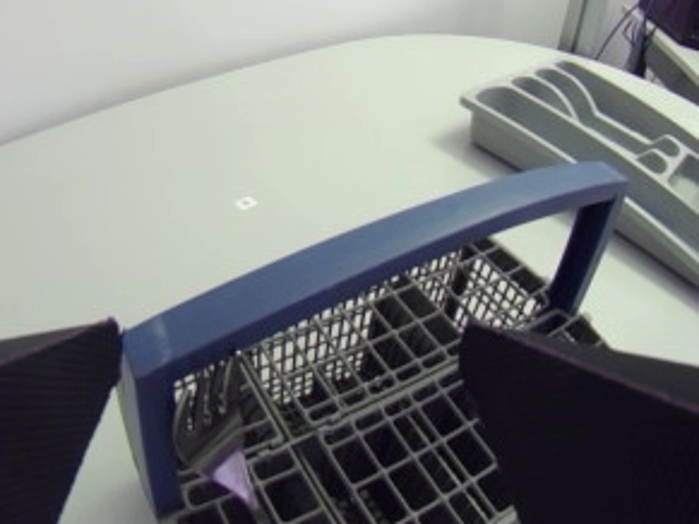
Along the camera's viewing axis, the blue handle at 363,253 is 15 cm out.
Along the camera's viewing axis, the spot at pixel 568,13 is 91 cm out.
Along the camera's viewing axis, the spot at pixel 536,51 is 90 cm out.
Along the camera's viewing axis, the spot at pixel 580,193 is 19 cm out.
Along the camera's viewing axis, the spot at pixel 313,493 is 19 cm out.
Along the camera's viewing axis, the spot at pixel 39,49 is 52 cm out.
